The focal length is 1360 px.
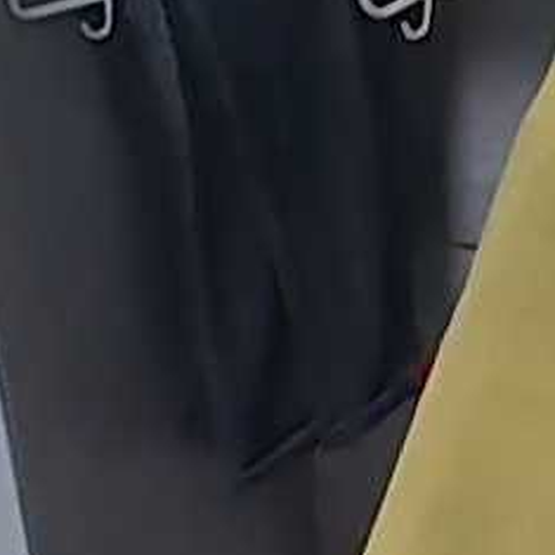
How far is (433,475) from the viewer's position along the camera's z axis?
0.819m

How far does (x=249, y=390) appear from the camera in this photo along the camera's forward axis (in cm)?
117.8

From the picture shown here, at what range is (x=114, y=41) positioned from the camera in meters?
0.985

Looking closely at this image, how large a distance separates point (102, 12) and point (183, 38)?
0.061m

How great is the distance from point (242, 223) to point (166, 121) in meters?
0.105

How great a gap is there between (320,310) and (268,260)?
3.28 inches

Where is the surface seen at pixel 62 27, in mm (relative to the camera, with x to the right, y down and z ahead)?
(-150, -176, 980)

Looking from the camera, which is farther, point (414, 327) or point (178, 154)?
point (414, 327)

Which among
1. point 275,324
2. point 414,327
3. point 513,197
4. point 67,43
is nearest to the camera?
point 513,197

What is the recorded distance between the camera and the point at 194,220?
1068 millimetres

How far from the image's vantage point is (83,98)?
3.360 ft

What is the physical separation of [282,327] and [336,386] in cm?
9.8

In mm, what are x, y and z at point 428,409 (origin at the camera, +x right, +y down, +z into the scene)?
(90, 79, 803)

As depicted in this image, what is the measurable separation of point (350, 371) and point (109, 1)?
40.7 cm

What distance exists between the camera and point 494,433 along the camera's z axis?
2.649 ft

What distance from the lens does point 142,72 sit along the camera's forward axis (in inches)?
39.19

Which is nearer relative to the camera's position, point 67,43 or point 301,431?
point 67,43

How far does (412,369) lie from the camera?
1259 mm

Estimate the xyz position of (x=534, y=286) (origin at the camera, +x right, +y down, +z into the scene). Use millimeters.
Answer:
(151, 5, 789)

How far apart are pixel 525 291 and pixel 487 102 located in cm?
50.0

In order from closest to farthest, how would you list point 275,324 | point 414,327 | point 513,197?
1. point 513,197
2. point 275,324
3. point 414,327

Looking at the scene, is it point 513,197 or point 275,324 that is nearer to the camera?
point 513,197

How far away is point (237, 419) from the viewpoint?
1193 millimetres
